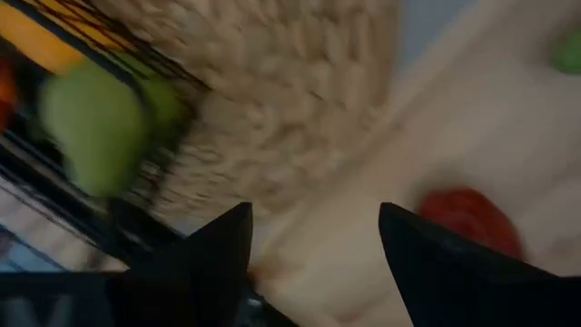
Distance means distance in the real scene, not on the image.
The segment joining the point at (553,243) and the point at (419,84) has a length of 195mm.
The estimated depth of the point at (553,243) from the camera is 265mm.
The z-distance from the camera to the point at (245,54) is 240mm.
The point at (419,84) has a depth from the camera of 233mm.
From the lens, the point at (127,257) is about 350mm away.
A straight line from the point at (127,257) to the point at (245,54) would be 280mm long.
The distance from the camera to the point at (338,96) comes out to 239mm.
